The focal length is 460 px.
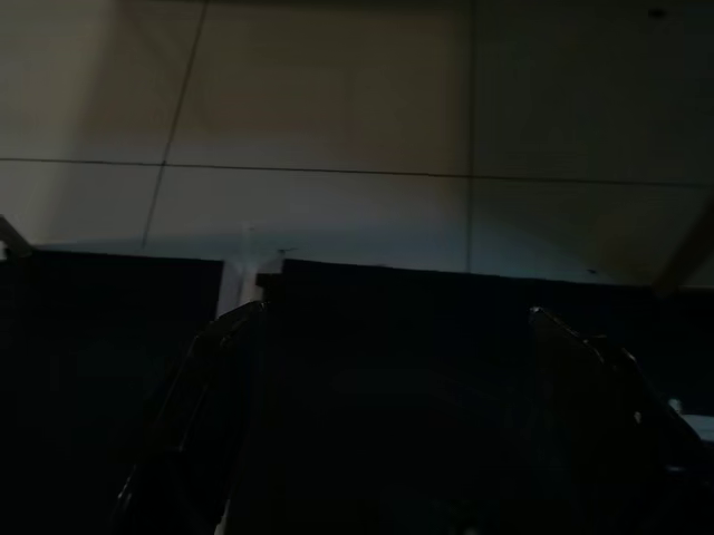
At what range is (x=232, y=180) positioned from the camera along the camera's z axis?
51.9 centimetres

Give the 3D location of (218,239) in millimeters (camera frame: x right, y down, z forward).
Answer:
(-158, -32, 497)

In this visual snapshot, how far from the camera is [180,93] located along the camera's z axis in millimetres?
561

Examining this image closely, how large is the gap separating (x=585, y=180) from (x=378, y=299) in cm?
26.6

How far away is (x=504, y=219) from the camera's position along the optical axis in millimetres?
490

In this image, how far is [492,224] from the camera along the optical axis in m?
0.489

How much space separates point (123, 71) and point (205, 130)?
15.2cm

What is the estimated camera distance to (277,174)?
0.519m

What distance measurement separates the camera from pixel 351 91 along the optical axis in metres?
0.547

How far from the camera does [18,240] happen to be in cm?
49.8

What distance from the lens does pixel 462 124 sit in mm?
528

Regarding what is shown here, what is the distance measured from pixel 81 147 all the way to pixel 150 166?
0.097 m

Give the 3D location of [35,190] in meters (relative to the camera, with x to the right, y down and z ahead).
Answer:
(-0.388, -0.093, 0.534)

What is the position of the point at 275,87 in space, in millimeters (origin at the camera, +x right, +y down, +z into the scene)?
(-107, -222, 555)

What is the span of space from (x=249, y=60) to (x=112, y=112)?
0.182 meters

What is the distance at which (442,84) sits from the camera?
1.786 feet

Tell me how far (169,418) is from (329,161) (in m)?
0.475

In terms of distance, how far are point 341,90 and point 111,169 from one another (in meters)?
0.291
